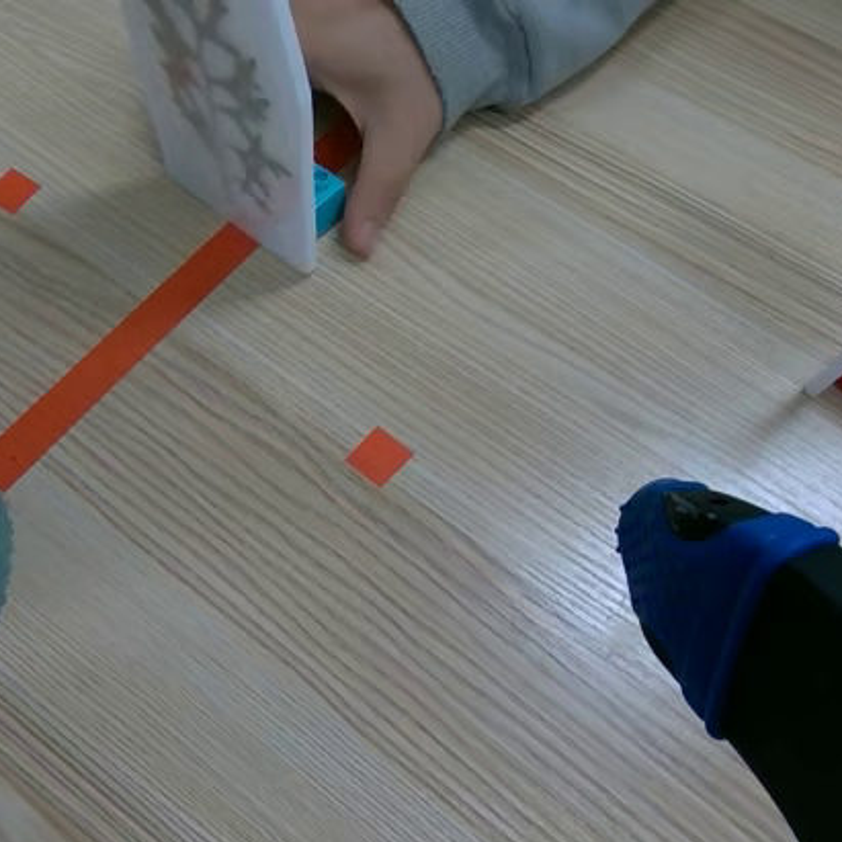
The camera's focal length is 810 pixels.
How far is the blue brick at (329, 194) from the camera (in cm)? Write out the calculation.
Physical span ≈ 2.6 cm
Opposite edges: (329, 171), (329, 230)
Span in pixels = 230 - 171 = 59 px
Depth = focal length * physical span / span in pixels = 810 * 2.6 / 59 = 35.7 cm
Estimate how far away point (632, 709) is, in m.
0.287
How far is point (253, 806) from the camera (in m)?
0.273
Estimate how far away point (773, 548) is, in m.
0.086
